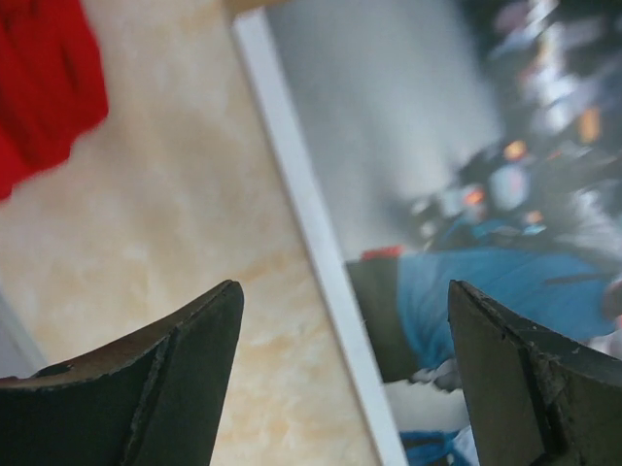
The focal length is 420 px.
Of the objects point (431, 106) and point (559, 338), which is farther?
point (431, 106)

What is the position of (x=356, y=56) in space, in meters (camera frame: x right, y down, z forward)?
(0.024, -0.093, 0.221)

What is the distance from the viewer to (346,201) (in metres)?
0.24

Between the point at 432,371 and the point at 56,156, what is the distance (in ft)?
0.82

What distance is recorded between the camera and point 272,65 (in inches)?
8.87

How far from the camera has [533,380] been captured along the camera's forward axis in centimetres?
7.9

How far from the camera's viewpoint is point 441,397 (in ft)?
0.89

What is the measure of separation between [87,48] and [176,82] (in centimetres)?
4.2

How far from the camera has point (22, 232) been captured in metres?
0.26

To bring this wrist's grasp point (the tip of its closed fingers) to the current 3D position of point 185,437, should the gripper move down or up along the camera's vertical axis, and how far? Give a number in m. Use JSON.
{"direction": "down", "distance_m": 0.027}

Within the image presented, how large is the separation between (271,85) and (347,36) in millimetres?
48

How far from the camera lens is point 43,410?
0.175ft

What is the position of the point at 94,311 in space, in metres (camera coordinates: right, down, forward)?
(-0.134, 0.049, 0.271)

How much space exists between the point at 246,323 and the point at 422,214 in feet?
0.42

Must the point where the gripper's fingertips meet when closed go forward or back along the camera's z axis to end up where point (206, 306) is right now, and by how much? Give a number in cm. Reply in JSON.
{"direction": "back", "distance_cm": 3.3}

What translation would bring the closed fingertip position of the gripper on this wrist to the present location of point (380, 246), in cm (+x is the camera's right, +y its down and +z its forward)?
(2.9, -1.2, 9.9)

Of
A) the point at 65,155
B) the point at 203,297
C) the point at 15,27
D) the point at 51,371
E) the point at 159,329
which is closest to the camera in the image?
the point at 51,371

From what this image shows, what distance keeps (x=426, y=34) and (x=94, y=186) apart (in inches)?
7.98

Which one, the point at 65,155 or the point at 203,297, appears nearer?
the point at 203,297

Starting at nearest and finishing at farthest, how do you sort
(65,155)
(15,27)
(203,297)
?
(203,297) < (15,27) < (65,155)

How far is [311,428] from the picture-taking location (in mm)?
286

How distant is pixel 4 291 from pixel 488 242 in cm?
29.6

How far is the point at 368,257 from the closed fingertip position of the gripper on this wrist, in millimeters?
104

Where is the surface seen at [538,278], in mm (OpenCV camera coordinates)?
(140, 28, 246)

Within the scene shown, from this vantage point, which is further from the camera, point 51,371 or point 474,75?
point 474,75

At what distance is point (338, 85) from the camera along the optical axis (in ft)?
0.74

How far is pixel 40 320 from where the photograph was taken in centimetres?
27.5
